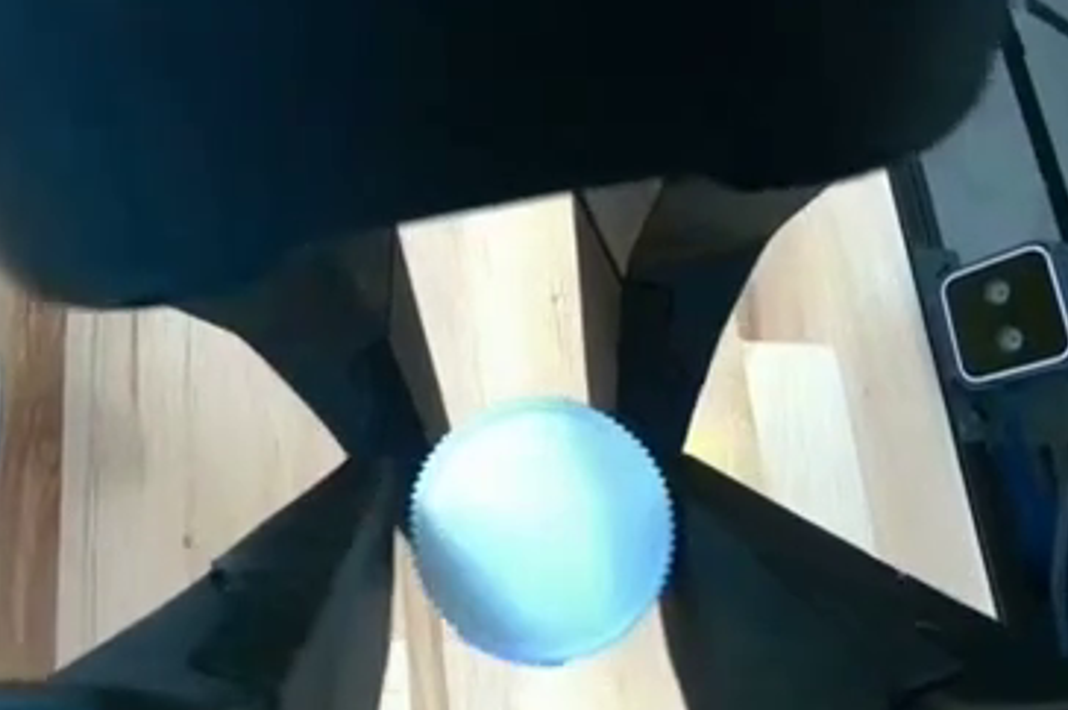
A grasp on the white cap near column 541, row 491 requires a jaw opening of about 0.025 m.
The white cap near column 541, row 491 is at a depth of 0.088 m.
